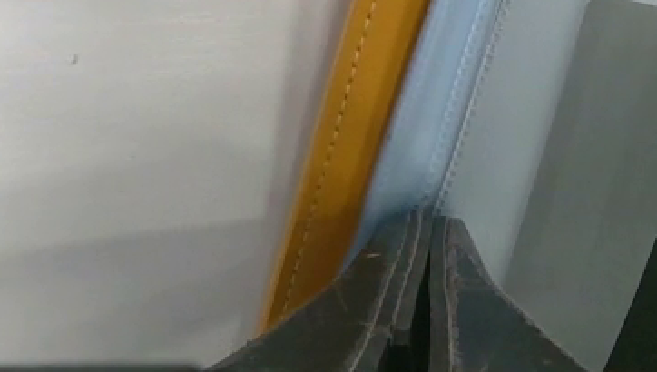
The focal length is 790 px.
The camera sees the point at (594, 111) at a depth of 152 mm.
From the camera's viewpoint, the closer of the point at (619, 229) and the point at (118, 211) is the point at (118, 211).
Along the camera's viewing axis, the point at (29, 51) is 124 mm out.
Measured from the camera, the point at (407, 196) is 147 mm away.
